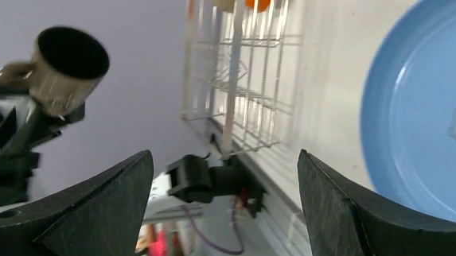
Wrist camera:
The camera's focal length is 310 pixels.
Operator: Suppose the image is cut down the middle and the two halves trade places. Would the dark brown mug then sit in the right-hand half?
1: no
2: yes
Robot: 2
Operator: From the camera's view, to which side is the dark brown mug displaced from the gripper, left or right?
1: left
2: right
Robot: 1
